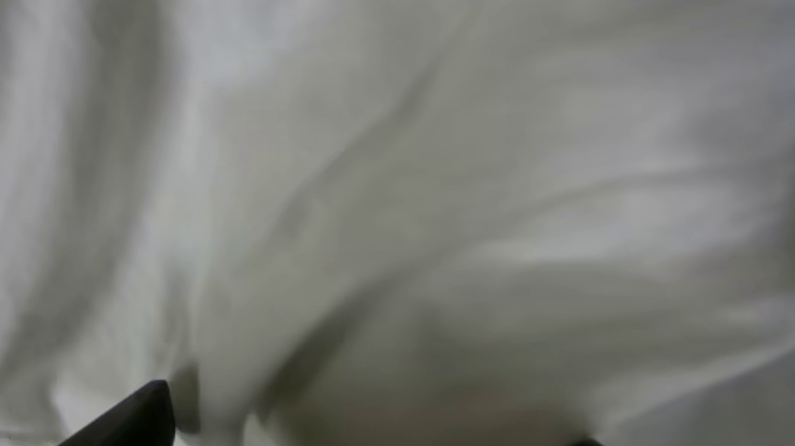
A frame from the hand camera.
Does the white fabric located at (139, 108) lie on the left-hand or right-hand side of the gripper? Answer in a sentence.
The side of the gripper that the white fabric located at (139, 108) is on is the left.
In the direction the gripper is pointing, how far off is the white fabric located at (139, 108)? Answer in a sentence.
The remaining forward travel before the fingers are even with the white fabric located at (139, 108) is 4 centimetres.
